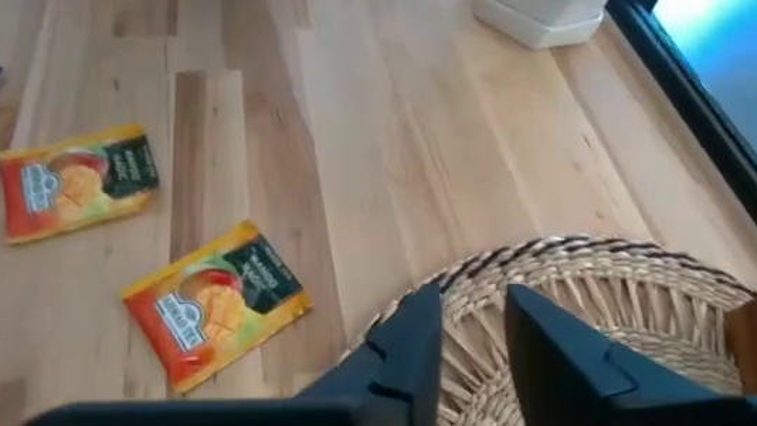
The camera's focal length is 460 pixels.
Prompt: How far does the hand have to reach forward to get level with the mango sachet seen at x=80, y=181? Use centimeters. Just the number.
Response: 16.3

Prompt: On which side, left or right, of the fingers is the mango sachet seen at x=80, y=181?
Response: left

